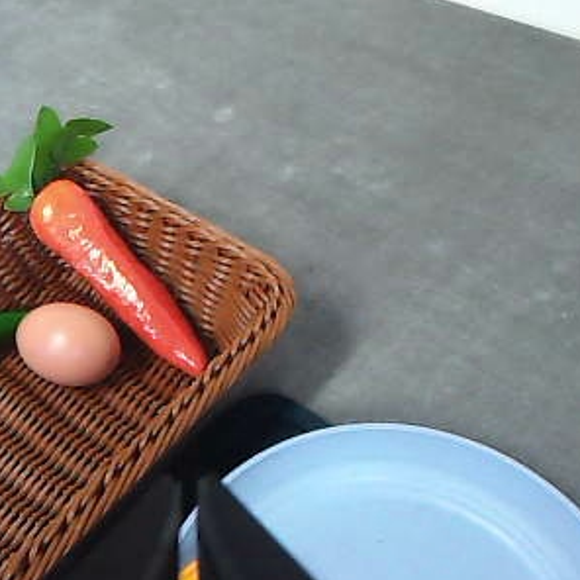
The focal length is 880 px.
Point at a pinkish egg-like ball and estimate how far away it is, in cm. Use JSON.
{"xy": [65, 341], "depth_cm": 45.8}
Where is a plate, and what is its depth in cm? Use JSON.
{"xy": [432, 535], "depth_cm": 40.4}
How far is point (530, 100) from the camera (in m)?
0.615
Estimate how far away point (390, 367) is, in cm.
48.3
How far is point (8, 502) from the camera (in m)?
0.447
